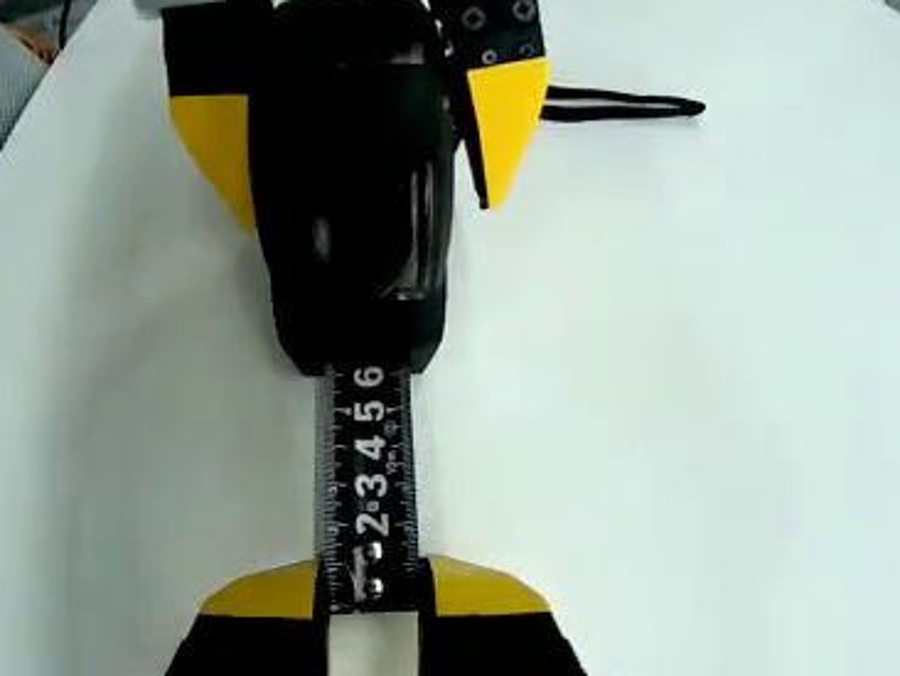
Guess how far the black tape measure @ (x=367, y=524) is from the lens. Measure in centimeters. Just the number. 11.8
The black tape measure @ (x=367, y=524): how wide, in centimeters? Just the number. 2.3
